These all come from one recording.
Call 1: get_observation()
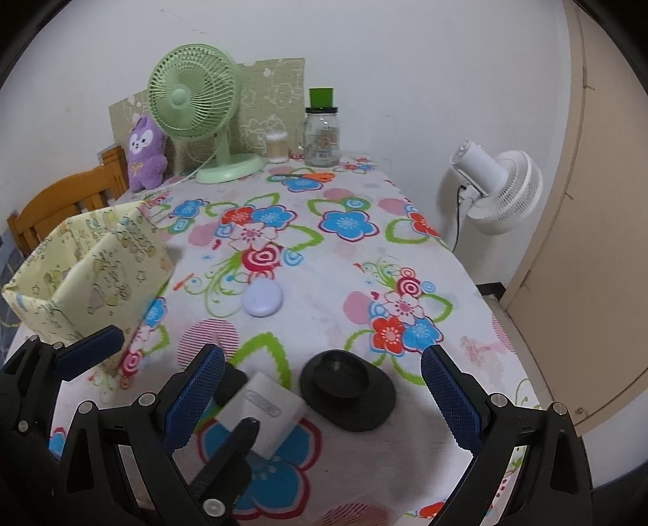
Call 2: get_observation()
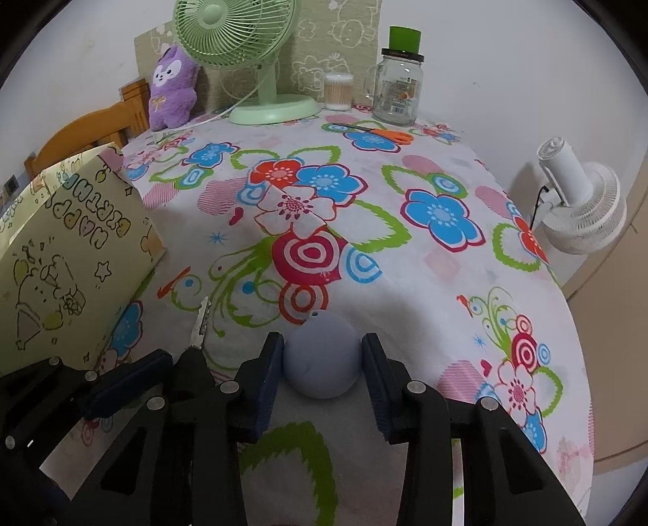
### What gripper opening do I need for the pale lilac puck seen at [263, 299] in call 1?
Around 4.1cm, I'd say.

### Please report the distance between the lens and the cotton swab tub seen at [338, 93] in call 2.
Its depth is about 37.8cm.

